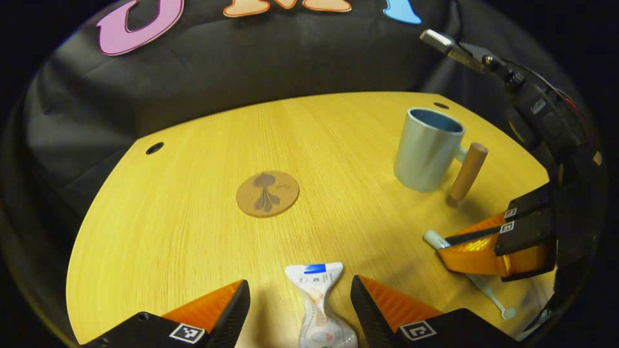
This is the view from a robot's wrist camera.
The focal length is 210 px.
Between the spot at pixel column 200, row 113 and the spot at pixel column 206, row 64, the greater distance from the camera belongs to the spot at pixel column 200, row 113.
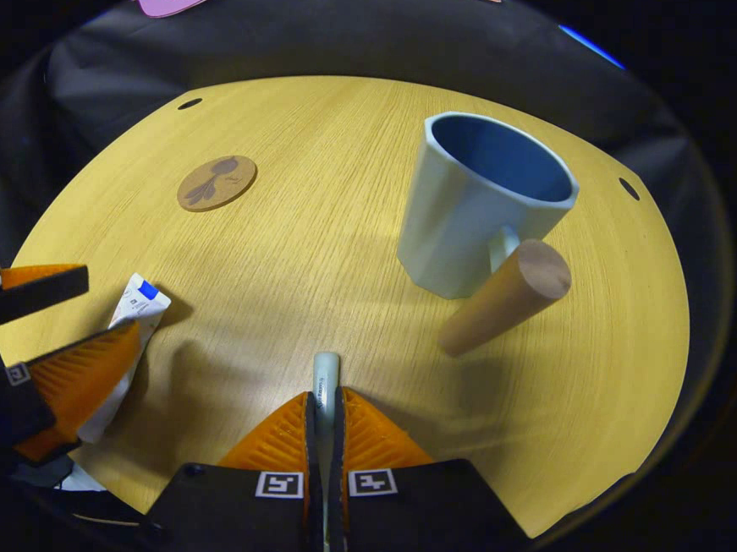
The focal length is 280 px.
Between the spot at pixel column 222, row 221 and the spot at pixel column 538, row 177, the greater distance from the camera belongs to the spot at pixel column 222, row 221.
